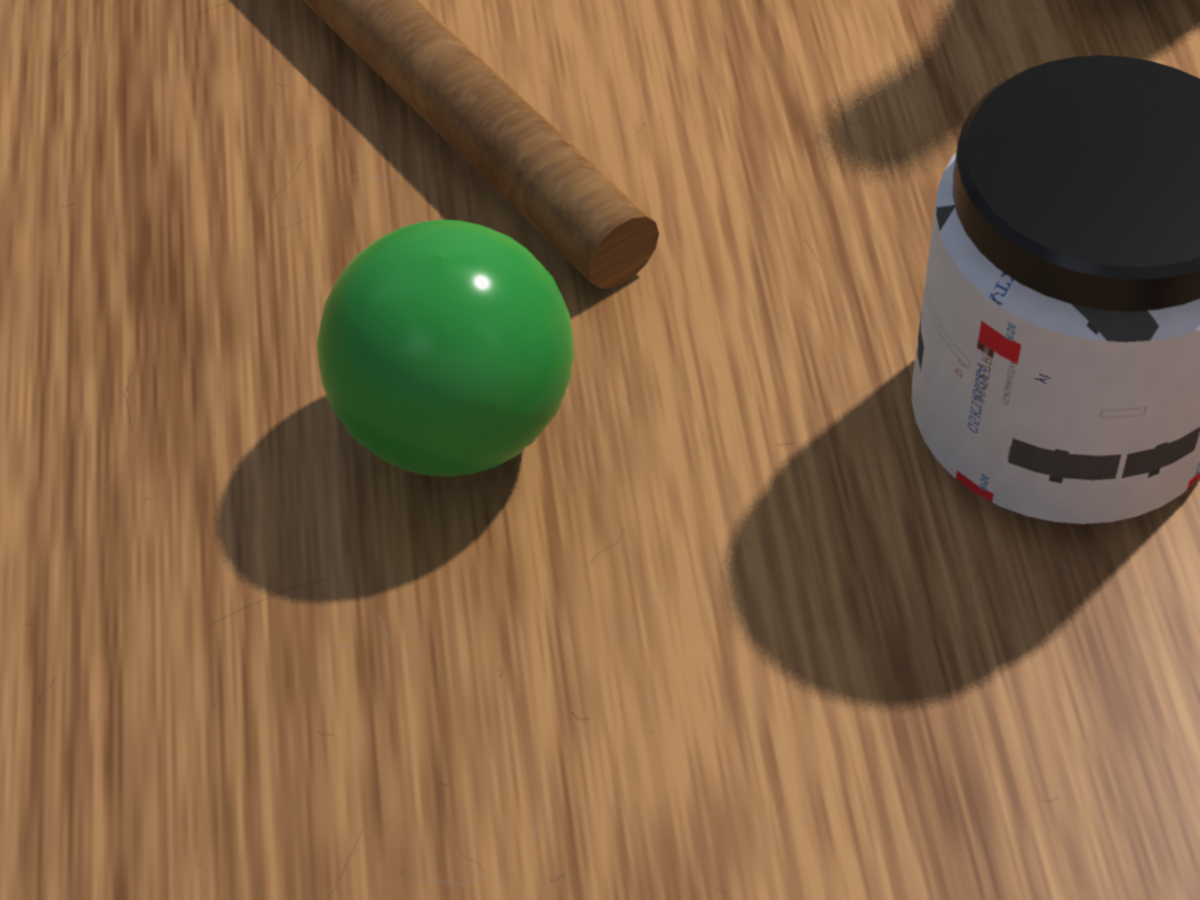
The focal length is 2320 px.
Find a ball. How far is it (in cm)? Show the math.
Location: (445, 348)
Endpoints: (317, 348), (573, 348)
Size in the image = 573 − 317 = 256 px
Physical size ≈ 6.5 cm
Depth = focal length × physical size ÷ size in the image = 2320 × 6.5 ÷ 256 = 58.9 cm
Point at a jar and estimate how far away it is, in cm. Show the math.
Location: (1068, 293)
Endpoints: (1056, 60), (1056, 521)
Size in the image = 521 − 60 = 461 px
Physical size ≈ 11.7 cm
Depth = focal length × physical size ÷ size in the image = 2320 × 11.7 ÷ 461 = 58.9 cm
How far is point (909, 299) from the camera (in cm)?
65.7
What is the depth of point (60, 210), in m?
0.69
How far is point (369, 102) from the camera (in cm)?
71.3
